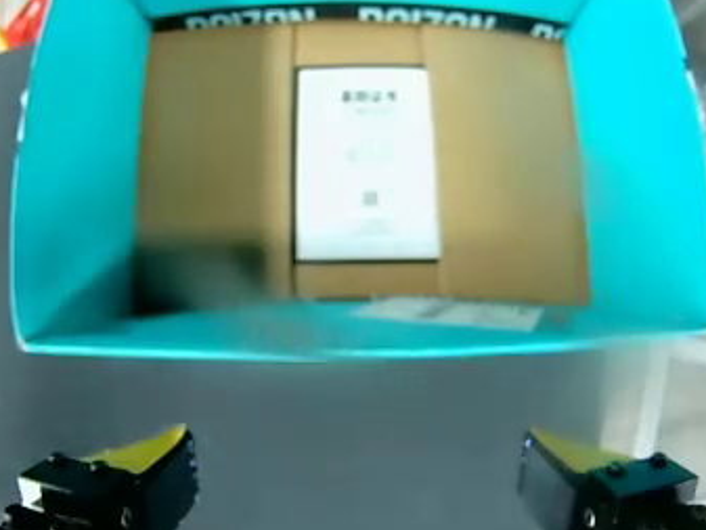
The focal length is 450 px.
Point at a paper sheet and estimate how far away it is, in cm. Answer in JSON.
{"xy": [365, 162], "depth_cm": 34.5}
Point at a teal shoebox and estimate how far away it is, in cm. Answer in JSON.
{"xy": [78, 162], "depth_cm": 24.9}
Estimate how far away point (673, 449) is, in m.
0.351
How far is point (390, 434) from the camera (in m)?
0.348
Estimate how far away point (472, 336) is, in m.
0.214
